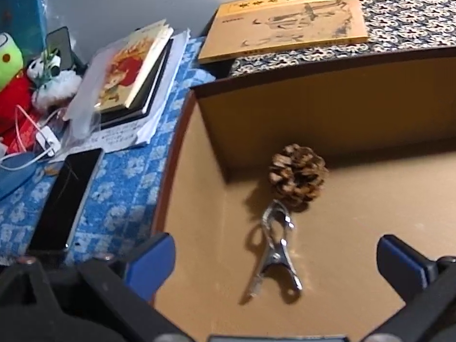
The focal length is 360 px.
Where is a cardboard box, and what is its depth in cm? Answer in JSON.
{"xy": [414, 171], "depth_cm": 31.7}
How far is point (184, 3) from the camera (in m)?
0.619
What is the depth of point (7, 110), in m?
0.475
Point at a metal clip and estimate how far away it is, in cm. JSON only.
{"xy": [274, 256], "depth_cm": 27.8}
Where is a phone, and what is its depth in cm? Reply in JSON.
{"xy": [51, 236], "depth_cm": 35.4}
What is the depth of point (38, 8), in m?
0.549
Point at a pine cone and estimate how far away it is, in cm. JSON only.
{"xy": [296, 171], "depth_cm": 30.3}
